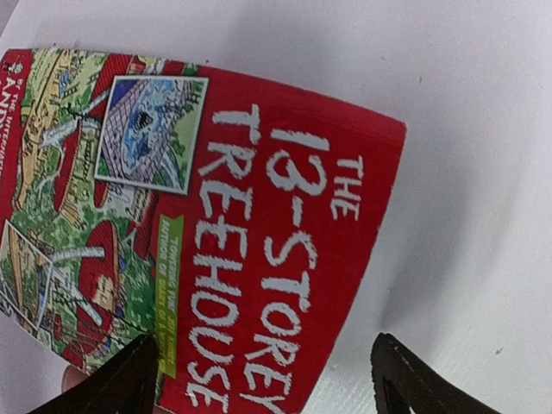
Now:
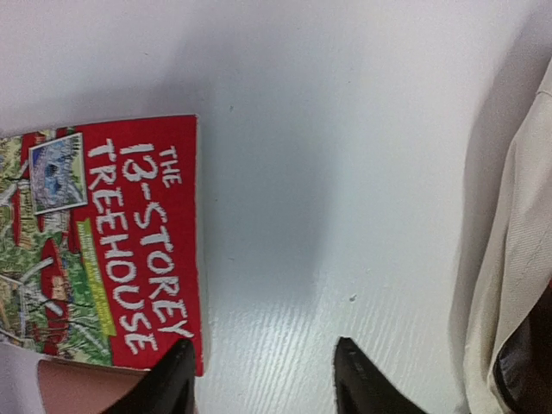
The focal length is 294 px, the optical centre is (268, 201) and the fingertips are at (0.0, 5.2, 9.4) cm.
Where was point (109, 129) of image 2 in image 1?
[259, 91]
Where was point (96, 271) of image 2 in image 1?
[171, 295]
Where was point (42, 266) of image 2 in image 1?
[87, 255]
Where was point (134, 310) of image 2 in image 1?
[213, 362]
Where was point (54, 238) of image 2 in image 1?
[115, 224]
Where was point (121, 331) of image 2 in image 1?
[183, 377]
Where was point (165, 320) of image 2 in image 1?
[255, 388]
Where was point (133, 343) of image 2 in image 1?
[195, 395]
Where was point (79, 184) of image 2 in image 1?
[183, 158]
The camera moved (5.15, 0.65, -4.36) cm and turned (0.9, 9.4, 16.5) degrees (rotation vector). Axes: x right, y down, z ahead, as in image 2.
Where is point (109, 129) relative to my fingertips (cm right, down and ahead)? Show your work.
Match in image 1: (259, 91)
Lens distortion: too large to triangulate
Depth by eye ≈ 13.2 cm
Right of the camera ≈ -8.1 cm
Down from the camera ≈ -3.7 cm
From the fingertips = (right, down, depth) - fingertips = (-8.1, -3.7, 13.2) - (0.0, 5.2, 9.4) = (-8.1, -8.9, 3.8) cm
If I closed now, would that point be between the fingertips? no
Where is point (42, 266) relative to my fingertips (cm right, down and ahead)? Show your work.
Match in image 1: (87, 255)
Lens distortion: large, but it mostly cancels out here
Corrected for the turn = (87, 255) rotated by (-0.9, -9.4, -16.5) degrees = (40, 330)
Shift in y = 330 - 266 = 64 px
Pixels from centre = 330 - 201 = 129 px
Depth = (focal length * move down - pixels from centre * move ahead) / shift = (294 * 0.65 - 129 * (-4.36)) / 64 = (191.1 - (-562.44)) / 64 = 753.54 / 64 = 11.8 cm
Right of the camera ≈ -11.7 cm
Down from the camera ≈ 3.4 cm
From the fingertips = (right, down, depth) - fingertips = (-11.7, 3.4, 11.8) - (0.0, 5.2, 9.4) = (-11.7, -1.8, 2.4) cm
If I closed now, would that point be between the fingertips? no
